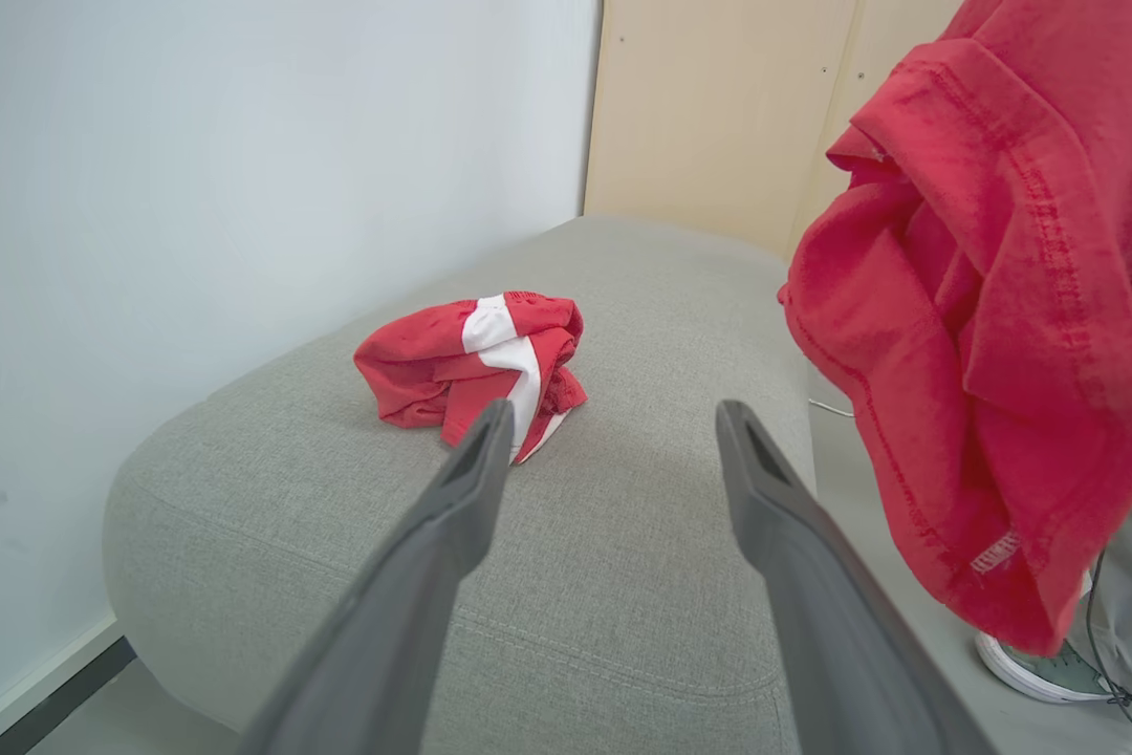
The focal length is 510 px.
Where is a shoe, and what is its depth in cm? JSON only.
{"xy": [1059, 680], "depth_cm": 63.9}
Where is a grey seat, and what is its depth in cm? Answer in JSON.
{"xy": [612, 651], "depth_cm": 30.0}
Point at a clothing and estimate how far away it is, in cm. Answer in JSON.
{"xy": [472, 352], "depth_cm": 36.8}
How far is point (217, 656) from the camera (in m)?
0.346
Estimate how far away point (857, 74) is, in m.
1.206
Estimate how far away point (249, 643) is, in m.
0.332
